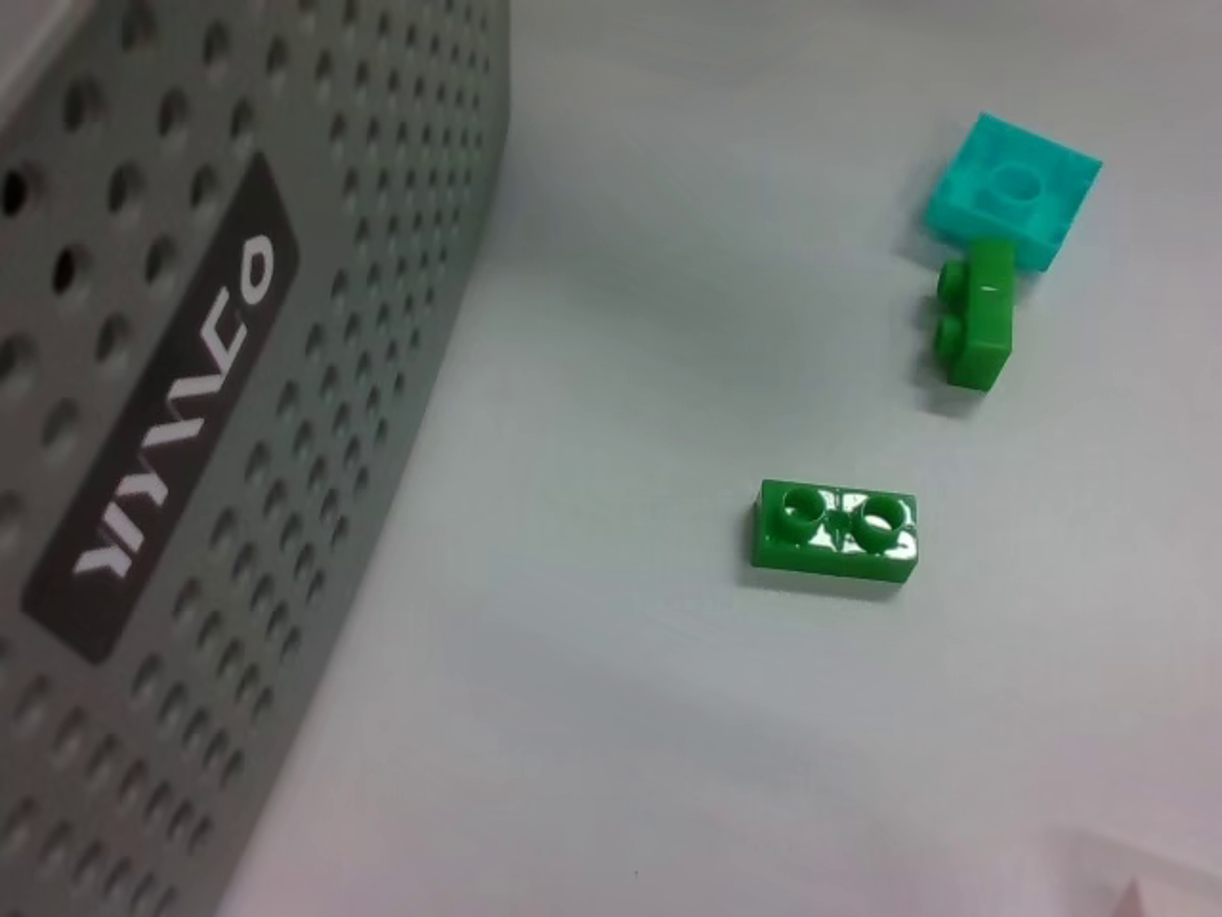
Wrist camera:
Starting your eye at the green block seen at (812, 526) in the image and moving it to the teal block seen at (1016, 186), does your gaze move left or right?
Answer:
Right.
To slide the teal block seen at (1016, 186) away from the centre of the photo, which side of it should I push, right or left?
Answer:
Left.
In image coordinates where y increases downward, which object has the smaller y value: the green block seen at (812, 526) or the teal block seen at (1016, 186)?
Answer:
The teal block.
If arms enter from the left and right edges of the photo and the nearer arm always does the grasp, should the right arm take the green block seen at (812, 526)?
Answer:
Yes.
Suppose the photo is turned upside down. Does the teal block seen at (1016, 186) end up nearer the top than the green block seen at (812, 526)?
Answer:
No.
